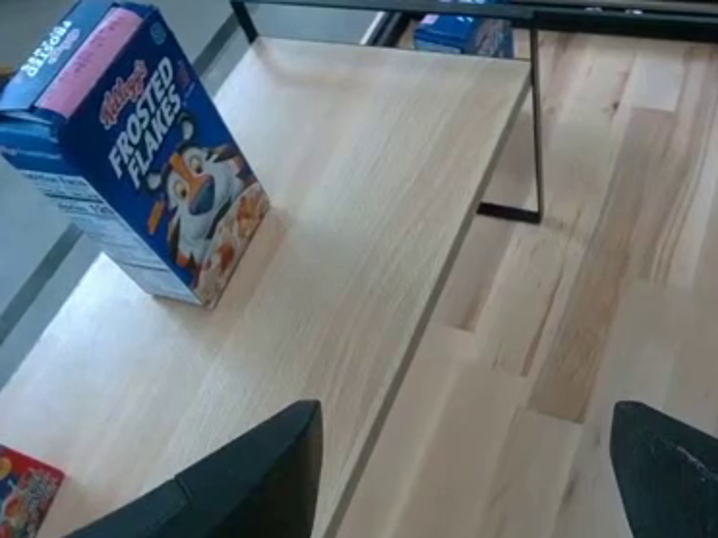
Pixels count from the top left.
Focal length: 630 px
Operator: Would a ruler show the blue cereal box located at (111, 132) as wider than 0.035 m? Answer in JSON.
Robot: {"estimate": true}
Operator: What's the physical length of the blue cereal box located at (111, 132), in metres? Answer in JSON.
Robot: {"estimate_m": 0.125}
Operator: From this vantage point, how far off is the blue cereal box located at (111, 132), in metres? Answer in JSON.
Robot: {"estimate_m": 0.237}
